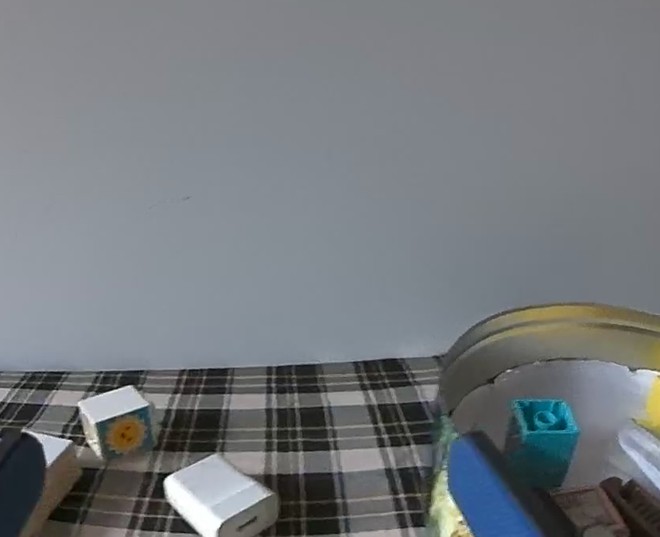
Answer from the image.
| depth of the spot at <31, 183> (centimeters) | 31.9 |
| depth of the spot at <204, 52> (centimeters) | 31.5 |
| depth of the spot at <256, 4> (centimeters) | 30.9 |
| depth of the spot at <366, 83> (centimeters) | 33.6 |
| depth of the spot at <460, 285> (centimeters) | 38.9 |
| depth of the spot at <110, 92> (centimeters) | 31.2 |
